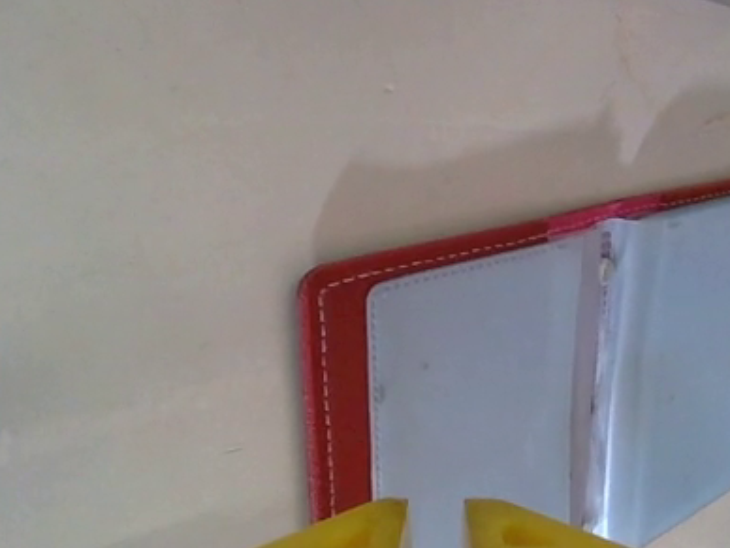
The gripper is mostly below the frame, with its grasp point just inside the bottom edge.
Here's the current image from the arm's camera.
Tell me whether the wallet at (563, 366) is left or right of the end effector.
right
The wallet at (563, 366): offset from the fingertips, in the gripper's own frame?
right 0.029 m; down 0.021 m; forward 0.069 m
